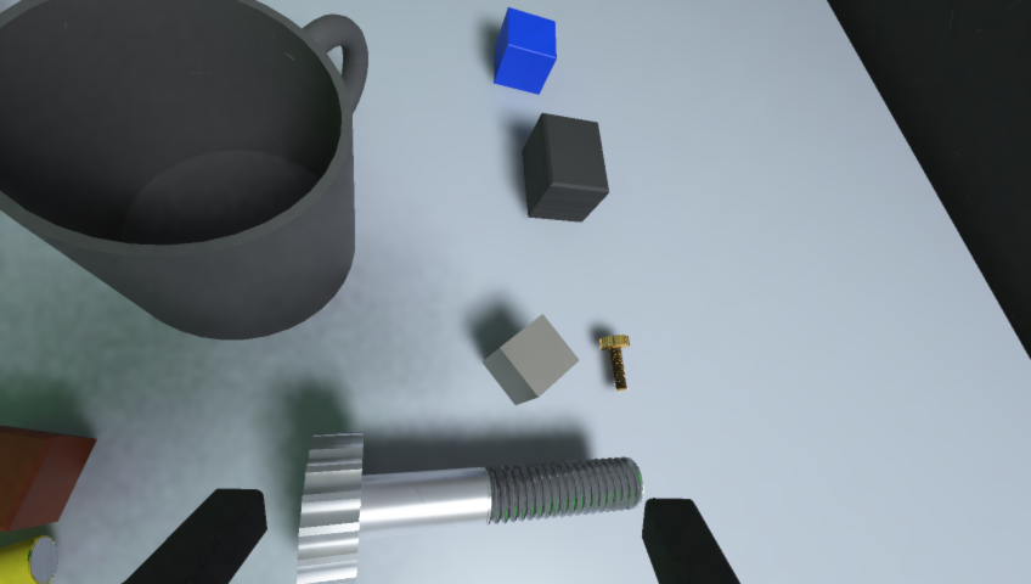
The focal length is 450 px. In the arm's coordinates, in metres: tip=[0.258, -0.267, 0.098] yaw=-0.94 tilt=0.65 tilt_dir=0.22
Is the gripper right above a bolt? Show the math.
Bolt: at (438, 500)
Spot straight below the gripper: (418, 492)
Gap right in the image ~ 0.006 m
Gap up in the image ~ -0.002 m
Image right, in the arm's axes = (cos(yaw), sin(yaw)) = (cos(-0.94), sin(-0.94)) = (0.590, -0.808)
Image up, in the arm's axes = (-sin(yaw), cos(yaw)) = (0.808, 0.590)
Move = gap right * image right + gap up * image up = 0.006 * (0.590, -0.808) + (-0.002) * (0.808, 0.590) = (0.002, -0.006) m
New position = tip + move = (0.258, -0.267) + (0.002, -0.006) = (0.260, -0.273) m
Distance to move = sqrt(0.002**2 + (-0.006)**2) = 0.006 m
Lined up (within 0.02 m)? 0.006 < 0.02, so yes
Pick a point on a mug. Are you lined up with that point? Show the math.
Mug: at (186, 153)
Spot straight below the gripper: (418, 492)
Gap right in the image ~ -0.105 m
Gap up in the image ~ 0.127 m
Image right, in the arm's axes = (cos(yaw), sin(yaw)) = (cos(-0.94), sin(-0.94)) = (0.590, -0.808)
Image up, in the arm's axes = (-sin(yaw), cos(yaw)) = (0.808, 0.590)
Move = gap right * image right + gap up * image up = -0.105 * (0.590, -0.808) + 0.127 * (0.808, 0.590) = (0.041, 0.160) m
New position = tip + move = (0.258, -0.267) + (0.041, 0.160) = (0.299, -0.107) m
Distance to move = sqrt(0.041**2 + 0.160**2) = 0.165 m
Lined up (within 0.02 m)? 0.165 >= 0.02, so no
